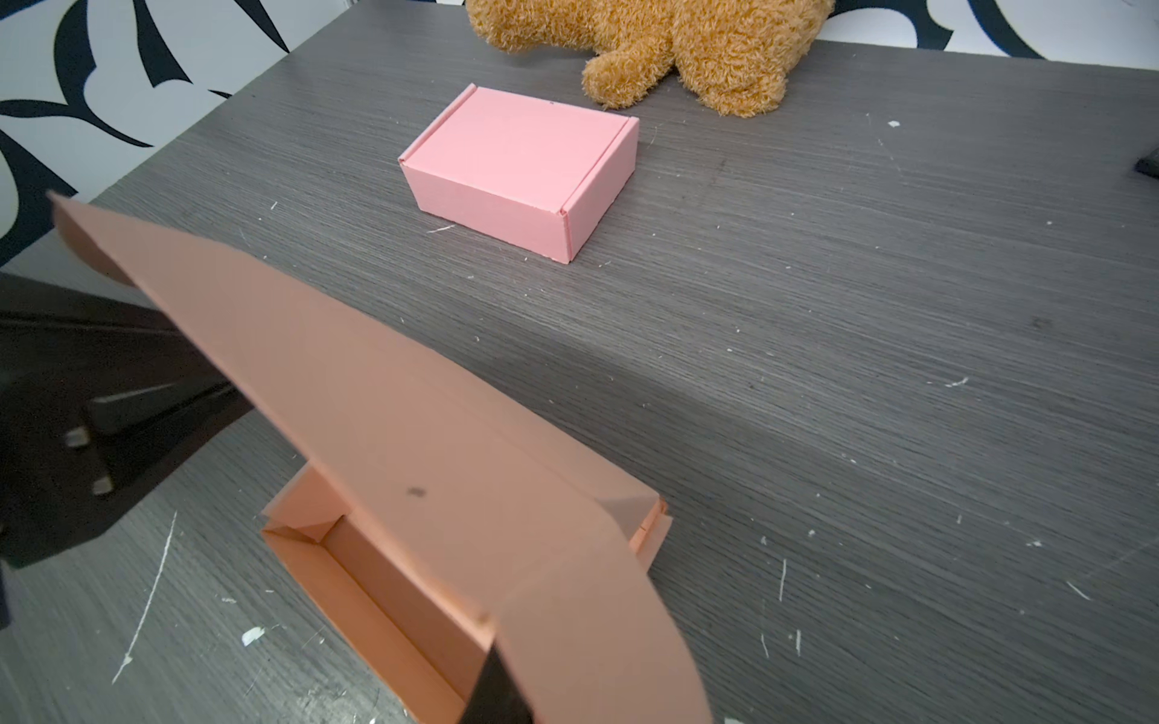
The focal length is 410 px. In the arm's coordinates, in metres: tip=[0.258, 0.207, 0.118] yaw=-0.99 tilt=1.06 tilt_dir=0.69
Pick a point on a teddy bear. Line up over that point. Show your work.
Teddy bear: at (734, 46)
Going straight down, the gripper lands at: (595, 622)
Gap right in the image ≈ 0.135 m
Gap up in the image ≈ 0.346 m
Image right, in the arm's axes = (cos(yaw), sin(yaw)) = (cos(-0.99), sin(-0.99)) = (0.549, -0.836)
Image up, in the arm's axes = (-sin(yaw), cos(yaw)) = (0.836, 0.549)
Move = gap right × image right + gap up × image up = 0.135 × (0.549, -0.836) + 0.346 × (0.836, 0.549) = (0.363, 0.077) m
New position = tip + move = (0.258, 0.207) + (0.363, 0.077) = (0.621, 0.284) m
Distance to move = √(0.363² + 0.077²) = 0.371 m
Lined up to begin with (within 0.02 m)? 0.371 ≥ 0.02, so no
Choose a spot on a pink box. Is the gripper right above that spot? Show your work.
Pink box: at (521, 167)
Going straight down, the gripper lands at: (595, 622)
Gap right in the image ≈ -0.030 m
Gap up in the image ≈ 0.257 m
Image right, in the arm's axes = (cos(yaw), sin(yaw)) = (cos(-0.99), sin(-0.99)) = (0.549, -0.836)
Image up, in the arm's axes = (-sin(yaw), cos(yaw)) = (0.836, 0.549)
Move = gap right × image right + gap up × image up = -0.030 × (0.549, -0.836) + 0.257 × (0.836, 0.549) = (0.198, 0.166) m
New position = tip + move = (0.258, 0.207) + (0.198, 0.166) = (0.456, 0.373) m
Distance to move = √(0.198² + 0.166²) = 0.258 m
Lined up (within 0.02 m)? 0.258 ≥ 0.02, so no
